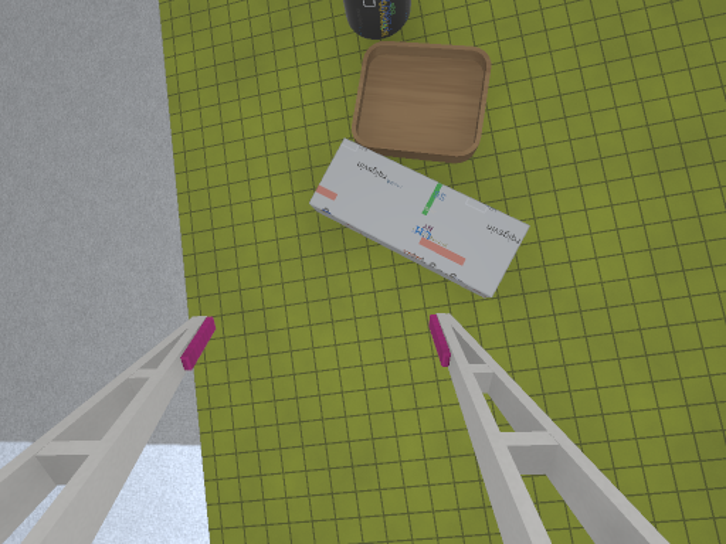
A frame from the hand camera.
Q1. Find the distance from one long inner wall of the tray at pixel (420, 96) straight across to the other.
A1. about 0.08 m

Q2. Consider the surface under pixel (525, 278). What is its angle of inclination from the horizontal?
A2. about 0°

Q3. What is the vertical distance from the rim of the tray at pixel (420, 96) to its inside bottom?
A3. about 0.01 m

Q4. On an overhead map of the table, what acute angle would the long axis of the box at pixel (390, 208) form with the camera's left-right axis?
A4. about 29°

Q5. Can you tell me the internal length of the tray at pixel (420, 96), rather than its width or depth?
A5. about 0.09 m

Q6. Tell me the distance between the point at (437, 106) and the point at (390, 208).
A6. about 0.10 m

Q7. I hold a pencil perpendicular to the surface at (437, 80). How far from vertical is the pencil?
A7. about 0°

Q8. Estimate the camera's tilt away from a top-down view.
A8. about 8°

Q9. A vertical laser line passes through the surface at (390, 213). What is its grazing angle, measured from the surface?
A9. about 90°

